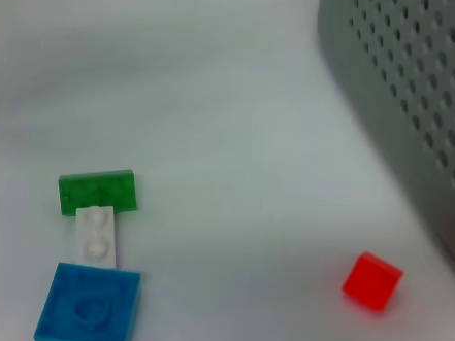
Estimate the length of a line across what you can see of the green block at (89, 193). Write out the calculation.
True size: about 3.1 cm
Edges: (60, 196), (135, 190)
Apparent size = sqrt((135 - 60)^2 + (196 - 190)^2) = 75 px
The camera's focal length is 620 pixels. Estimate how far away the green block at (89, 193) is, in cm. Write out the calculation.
Depth = focal length * true size / apparent size = 620 * 3.1 / 75 = 25.6 cm
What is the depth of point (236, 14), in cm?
36.9
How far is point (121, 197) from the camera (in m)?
0.26
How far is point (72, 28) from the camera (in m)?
0.36
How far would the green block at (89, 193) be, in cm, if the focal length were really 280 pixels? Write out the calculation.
Depth = focal length * true size / apparent size = 280 * 3.1 / 75 = 11.6 cm
